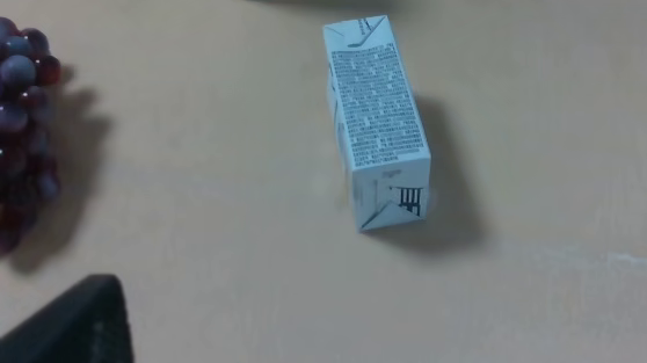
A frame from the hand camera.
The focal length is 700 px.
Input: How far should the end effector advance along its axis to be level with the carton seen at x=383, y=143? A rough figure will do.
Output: 23 centimetres forward.
